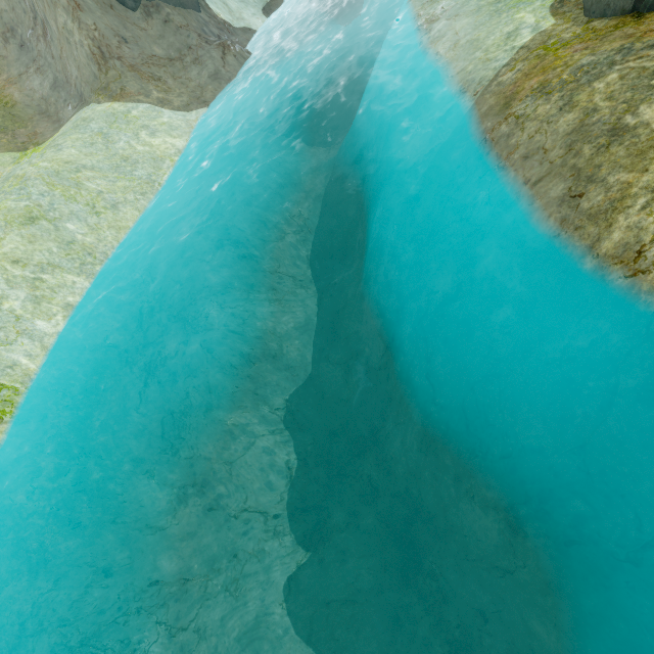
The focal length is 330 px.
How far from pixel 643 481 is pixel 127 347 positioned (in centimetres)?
1630

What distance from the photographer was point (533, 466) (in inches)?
279

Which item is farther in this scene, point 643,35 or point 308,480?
point 308,480

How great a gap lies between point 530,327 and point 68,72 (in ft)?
102

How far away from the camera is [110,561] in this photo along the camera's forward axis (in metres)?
10.7

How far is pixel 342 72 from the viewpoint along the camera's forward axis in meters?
25.5

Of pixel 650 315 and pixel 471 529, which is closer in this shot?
pixel 650 315

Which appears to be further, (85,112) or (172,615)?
(85,112)

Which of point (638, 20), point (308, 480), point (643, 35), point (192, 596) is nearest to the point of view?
point (643, 35)

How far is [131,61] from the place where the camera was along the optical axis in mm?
20750

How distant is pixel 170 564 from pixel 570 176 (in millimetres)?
15524

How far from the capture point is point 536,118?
24.0ft

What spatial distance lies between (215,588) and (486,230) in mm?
13501

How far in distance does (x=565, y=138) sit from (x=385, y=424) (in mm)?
10342

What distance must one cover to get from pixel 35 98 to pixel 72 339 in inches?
832

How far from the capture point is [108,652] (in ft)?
31.1

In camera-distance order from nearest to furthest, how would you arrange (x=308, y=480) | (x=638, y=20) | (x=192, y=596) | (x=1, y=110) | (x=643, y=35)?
(x=643, y=35), (x=638, y=20), (x=192, y=596), (x=308, y=480), (x=1, y=110)

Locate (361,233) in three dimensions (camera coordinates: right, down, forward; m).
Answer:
(1.73, -4.72, 16.50)

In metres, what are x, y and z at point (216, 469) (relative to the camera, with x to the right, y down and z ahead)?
(-4.26, 5.48, 12.58)

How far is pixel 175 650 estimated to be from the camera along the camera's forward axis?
9.70m

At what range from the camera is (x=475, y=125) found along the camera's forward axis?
8.92 meters

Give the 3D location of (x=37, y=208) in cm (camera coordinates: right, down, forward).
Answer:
(-1316, -536, 1486)

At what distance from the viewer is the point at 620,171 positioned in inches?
220
